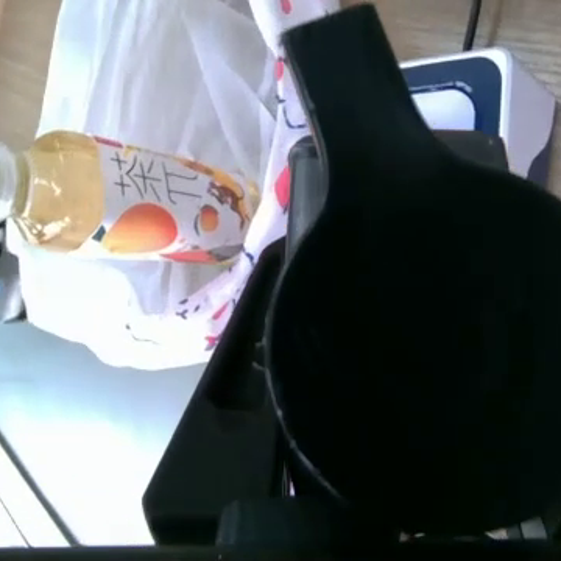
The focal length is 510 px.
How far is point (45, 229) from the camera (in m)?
0.26
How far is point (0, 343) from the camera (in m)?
2.25
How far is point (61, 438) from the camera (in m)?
1.90
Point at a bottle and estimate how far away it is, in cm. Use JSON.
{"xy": [100, 197], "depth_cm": 27.2}
